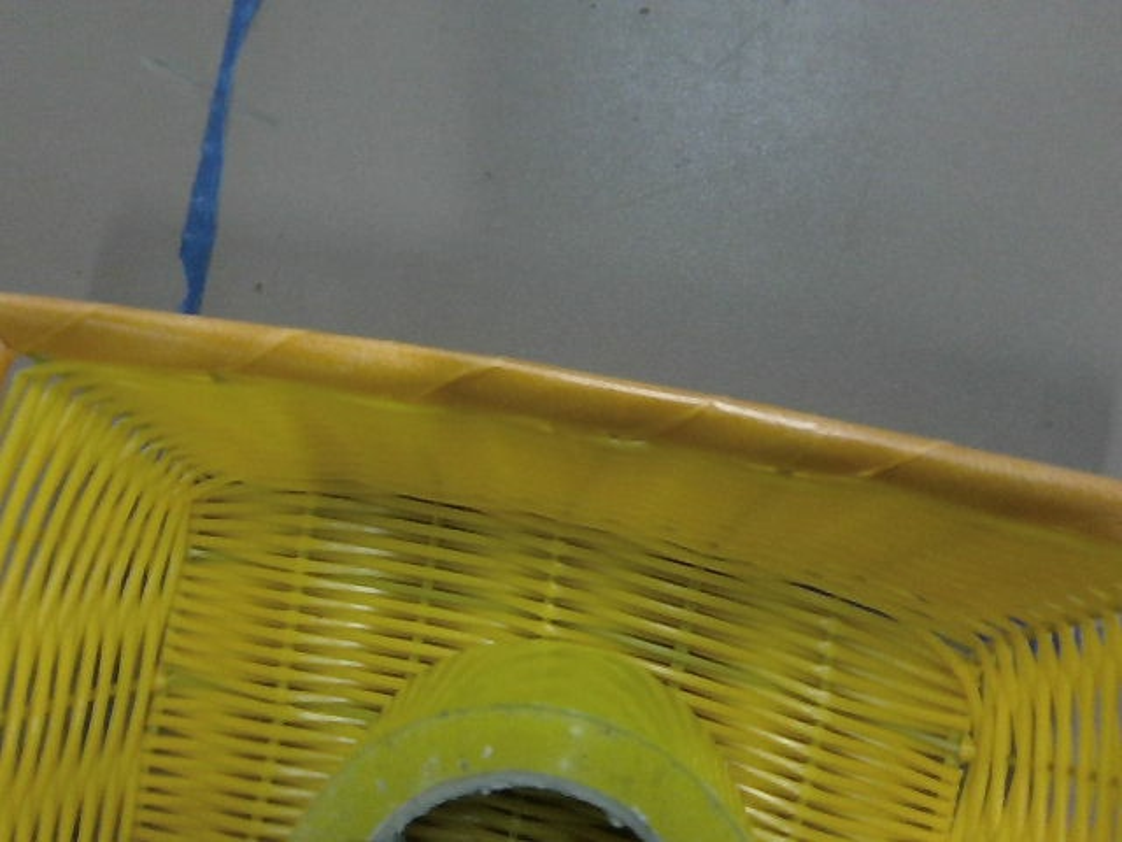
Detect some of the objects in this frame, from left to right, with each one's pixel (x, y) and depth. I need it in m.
blue tape strip: [198, 235], 0.241 m
yellow woven basket: [227, 549], 0.225 m
yellow tape roll: [593, 727], 0.171 m

